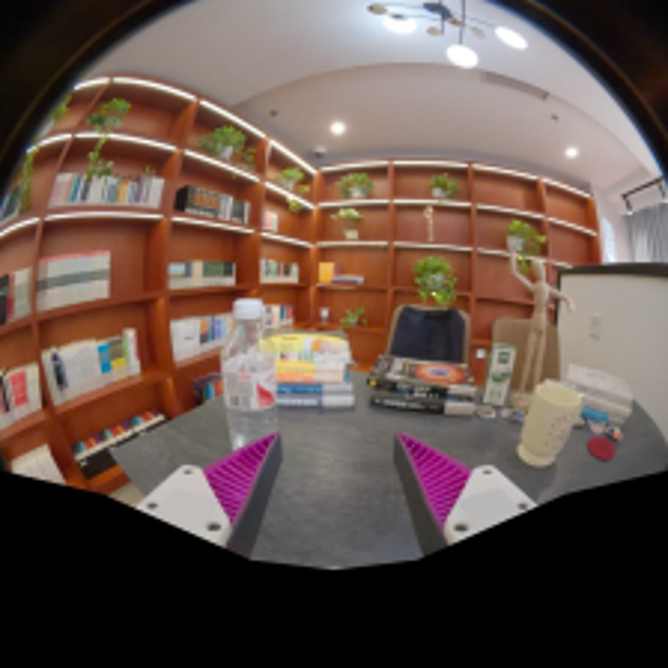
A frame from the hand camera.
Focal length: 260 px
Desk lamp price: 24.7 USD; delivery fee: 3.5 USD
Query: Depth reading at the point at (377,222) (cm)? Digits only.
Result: 247.0
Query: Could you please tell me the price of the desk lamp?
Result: The desk lamp's price is 24.7 USD.
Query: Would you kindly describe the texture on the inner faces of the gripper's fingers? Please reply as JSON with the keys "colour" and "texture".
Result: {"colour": "purple", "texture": "ridged"}
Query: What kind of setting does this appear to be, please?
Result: A room lined with bookshelves
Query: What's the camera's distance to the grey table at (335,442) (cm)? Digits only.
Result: 38.3
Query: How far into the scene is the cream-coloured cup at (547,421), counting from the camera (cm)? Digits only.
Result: 25.5
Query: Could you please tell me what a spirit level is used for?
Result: A spirit level is used to check whether a surface is perfectly horizontal or vertical.
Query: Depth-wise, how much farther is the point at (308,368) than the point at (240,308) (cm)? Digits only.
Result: 28.1
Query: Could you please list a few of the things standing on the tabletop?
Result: Bottle, stacked books, cup, wooden figure
